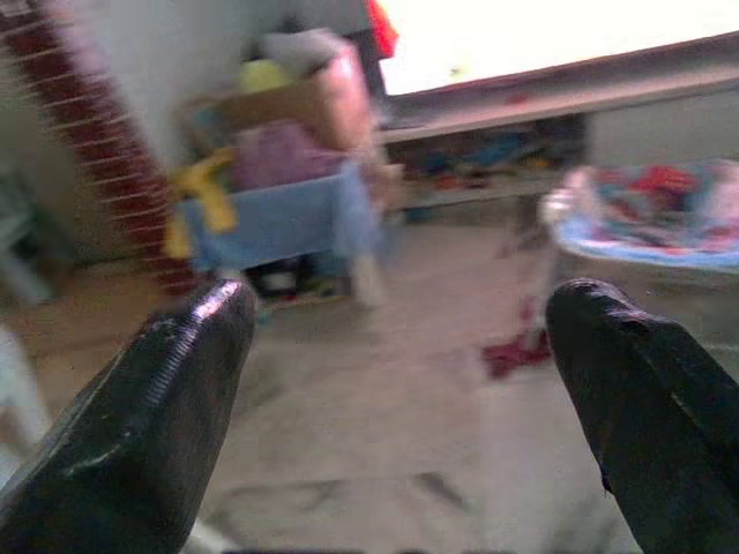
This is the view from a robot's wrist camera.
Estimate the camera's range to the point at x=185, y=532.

7.3 centimeters.

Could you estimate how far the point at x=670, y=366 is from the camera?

The depth is 6.7 centimeters.

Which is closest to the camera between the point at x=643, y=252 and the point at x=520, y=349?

Should be the point at x=643, y=252.

